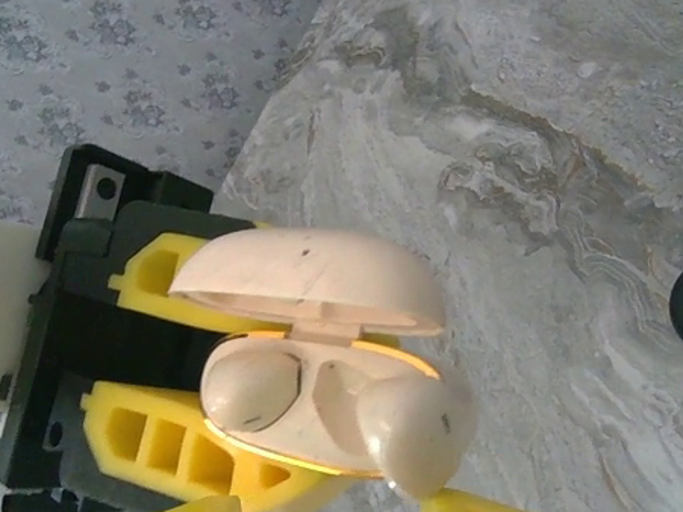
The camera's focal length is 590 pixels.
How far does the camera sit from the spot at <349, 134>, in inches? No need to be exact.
20 in

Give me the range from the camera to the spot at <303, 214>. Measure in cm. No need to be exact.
52 cm

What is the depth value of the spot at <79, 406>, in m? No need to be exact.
0.14 m

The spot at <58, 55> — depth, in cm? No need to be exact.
58 cm

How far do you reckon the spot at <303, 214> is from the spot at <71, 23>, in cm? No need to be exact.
30 cm

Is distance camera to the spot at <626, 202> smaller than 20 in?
Yes

